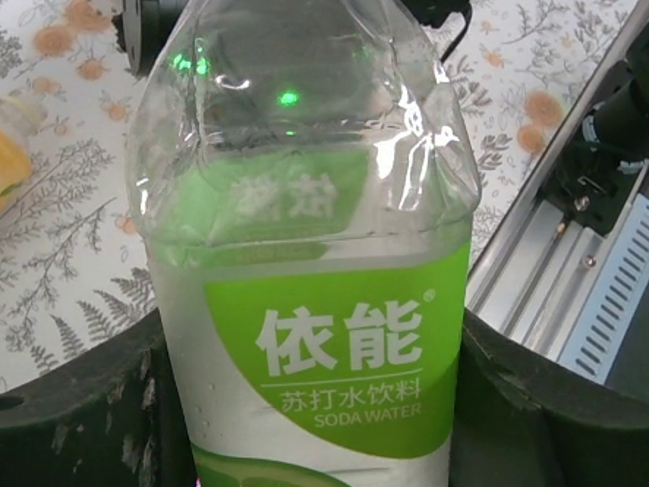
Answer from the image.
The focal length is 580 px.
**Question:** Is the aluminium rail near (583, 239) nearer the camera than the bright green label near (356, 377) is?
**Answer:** No.

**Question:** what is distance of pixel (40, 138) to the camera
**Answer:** 0.412m.

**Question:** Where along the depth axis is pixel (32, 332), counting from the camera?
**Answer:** 0.364m.

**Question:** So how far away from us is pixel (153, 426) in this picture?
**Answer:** 0.094m.

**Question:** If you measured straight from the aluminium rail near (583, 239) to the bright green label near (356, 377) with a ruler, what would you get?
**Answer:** 0.453m.

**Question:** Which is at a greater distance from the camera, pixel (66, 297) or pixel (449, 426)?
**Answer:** Pixel (66, 297).

